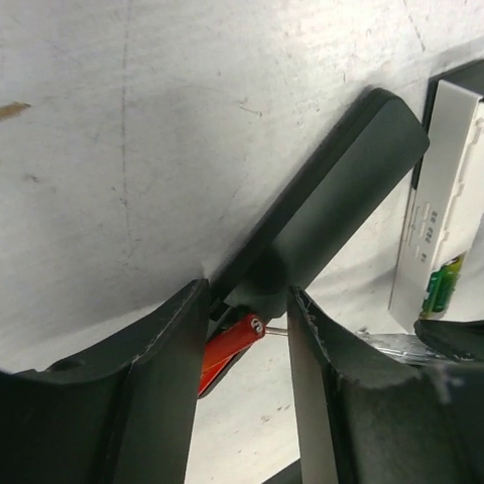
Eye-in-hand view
**Question:** Measuring sideways from the green batteries located at (441,285), which edge of the frame, right or left, could a ruler reach in the shortest distance?
**Answer:** right

**Question:** If you crop this photo from the bottom edge upward, is the green batteries located at (441,285) the last of the two to be cut away, compared with the white remote located at (454,171)?
**Answer:** no

**Question:** Starting from the centre of the picture, which direction leads away from the green batteries located at (441,285), right or left?
**Answer:** left

**Question:** If a marble started at the white remote located at (454,171) and rolled straight toward the left edge of the photo, would it cross the photo's centre line?
**Answer:** yes

**Question:** If someone wants to set a spoon beside the white remote located at (454,171) on the side opposite the gripper, which side, right or left, in the camera's view should they use?
**Answer:** right

